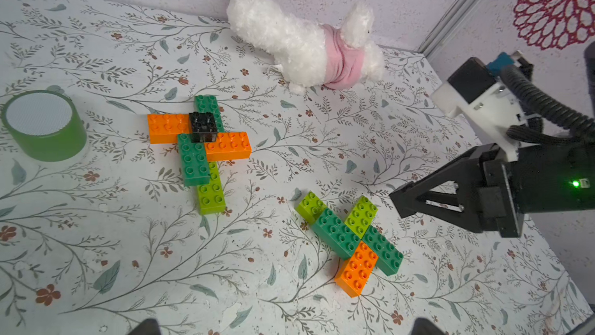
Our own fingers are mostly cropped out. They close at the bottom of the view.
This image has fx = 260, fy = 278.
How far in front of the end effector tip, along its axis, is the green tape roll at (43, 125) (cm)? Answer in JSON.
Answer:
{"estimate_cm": 20.2}
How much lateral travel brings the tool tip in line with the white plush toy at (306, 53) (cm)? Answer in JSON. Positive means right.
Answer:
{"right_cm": 2.9}
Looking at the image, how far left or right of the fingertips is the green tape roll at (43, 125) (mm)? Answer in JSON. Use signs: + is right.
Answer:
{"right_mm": -252}
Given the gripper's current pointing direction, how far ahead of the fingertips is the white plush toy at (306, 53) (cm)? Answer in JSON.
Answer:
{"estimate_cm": 43.2}
